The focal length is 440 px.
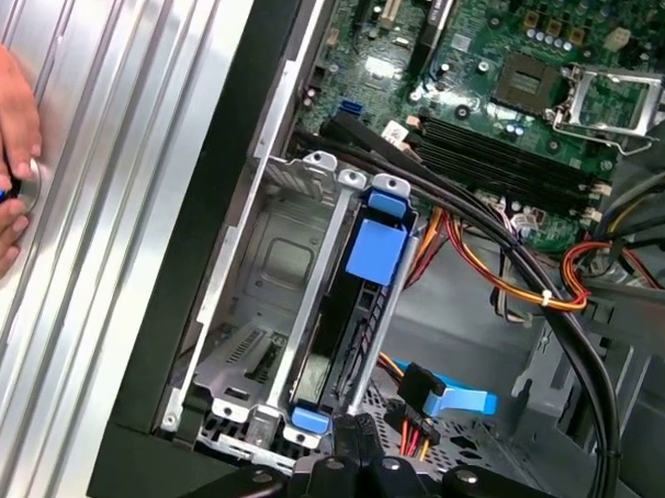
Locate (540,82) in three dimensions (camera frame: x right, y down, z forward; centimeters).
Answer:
(16.0, -12.8, 33.3)

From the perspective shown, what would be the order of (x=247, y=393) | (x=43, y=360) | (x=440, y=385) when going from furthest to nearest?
(x=43, y=360) > (x=247, y=393) > (x=440, y=385)

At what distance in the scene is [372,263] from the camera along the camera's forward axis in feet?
0.648

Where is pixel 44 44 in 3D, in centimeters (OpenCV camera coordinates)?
(-24.1, -17.1, 35.6)

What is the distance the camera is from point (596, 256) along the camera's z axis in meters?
0.322

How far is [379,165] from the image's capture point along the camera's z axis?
267 millimetres

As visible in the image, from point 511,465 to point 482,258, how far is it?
0.498ft

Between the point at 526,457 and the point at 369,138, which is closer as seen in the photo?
the point at 369,138

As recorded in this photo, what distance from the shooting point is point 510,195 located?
328mm

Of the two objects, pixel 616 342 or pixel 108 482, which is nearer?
pixel 108 482

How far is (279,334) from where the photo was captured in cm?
34.7

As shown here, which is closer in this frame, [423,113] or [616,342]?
[616,342]

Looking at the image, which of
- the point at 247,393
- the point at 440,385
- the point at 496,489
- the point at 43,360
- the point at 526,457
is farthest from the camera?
the point at 43,360

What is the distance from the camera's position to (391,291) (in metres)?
0.208

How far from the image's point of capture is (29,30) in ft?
1.169

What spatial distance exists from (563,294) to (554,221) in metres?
0.058

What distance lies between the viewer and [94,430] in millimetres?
360

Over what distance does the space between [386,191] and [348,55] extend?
0.608ft

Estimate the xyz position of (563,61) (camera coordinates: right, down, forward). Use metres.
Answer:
(0.178, -0.144, 0.333)

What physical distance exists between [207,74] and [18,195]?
0.184m

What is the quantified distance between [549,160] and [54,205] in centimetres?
39.9

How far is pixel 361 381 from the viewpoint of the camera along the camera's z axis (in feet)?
0.682

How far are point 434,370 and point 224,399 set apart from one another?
0.675ft
